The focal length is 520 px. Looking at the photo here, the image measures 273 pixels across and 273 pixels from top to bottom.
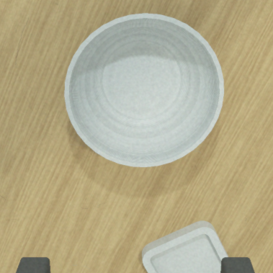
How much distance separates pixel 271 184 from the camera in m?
0.430

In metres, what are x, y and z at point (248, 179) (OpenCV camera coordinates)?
(0.092, 0.035, 0.427)

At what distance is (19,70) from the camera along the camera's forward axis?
1.259 feet

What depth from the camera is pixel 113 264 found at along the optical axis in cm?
45.1

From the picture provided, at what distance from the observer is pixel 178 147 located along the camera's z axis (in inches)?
14.92

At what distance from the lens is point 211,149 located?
415 millimetres

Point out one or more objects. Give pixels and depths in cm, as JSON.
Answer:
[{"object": "bowl", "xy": [144, 90], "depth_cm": 39.0}, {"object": "tray", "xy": [186, 266], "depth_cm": 45.2}]

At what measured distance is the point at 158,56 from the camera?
38.1 centimetres

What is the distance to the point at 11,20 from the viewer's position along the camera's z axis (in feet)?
1.215

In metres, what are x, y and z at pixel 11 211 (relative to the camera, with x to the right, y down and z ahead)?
(-0.102, 0.061, 0.426)

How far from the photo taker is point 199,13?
0.375 m
